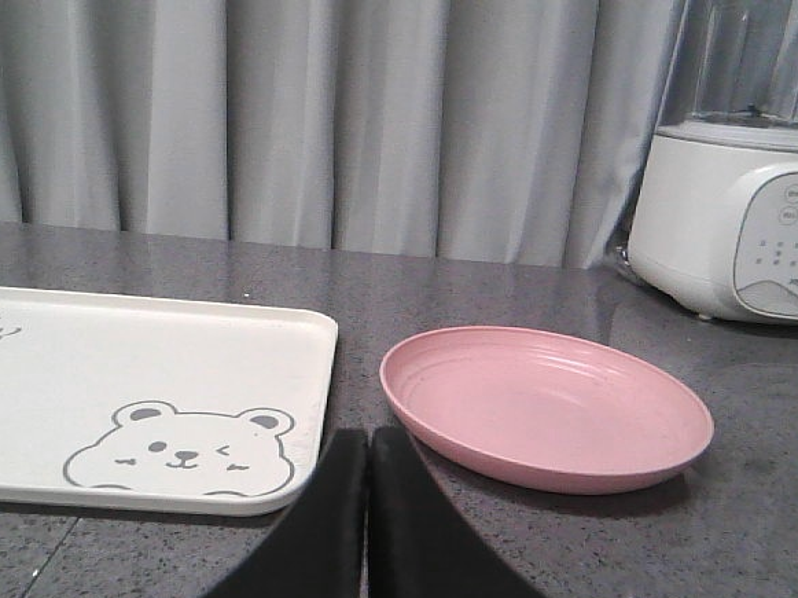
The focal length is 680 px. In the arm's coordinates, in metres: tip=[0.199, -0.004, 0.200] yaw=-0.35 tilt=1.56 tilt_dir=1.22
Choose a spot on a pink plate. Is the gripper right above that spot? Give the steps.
Pink plate: at (545, 406)
Spot straight below the gripper: below the image
Gap right in the image ≈ 0.125 m
Gap up in the image ≈ 0.286 m
Image right, in the arm's axes = (cos(yaw), sin(yaw)) = (cos(-0.35), sin(-0.35)) = (0.939, -0.343)
Image up, in the arm's axes = (-sin(yaw), cos(yaw)) = (0.343, 0.939)
Move = gap right · image right + gap up · image up = 0.125 · (0.939, -0.343) + 0.286 · (0.343, 0.939) = (0.215, 0.226) m
New position = tip + move = (0.199, -0.004) + (0.215, 0.226) = (0.414, 0.222) m
Length of the move = √(0.215² + 0.226²) = 0.312 m
Lined up (within 0.02 m)? 0.312 ≥ 0.02, so no
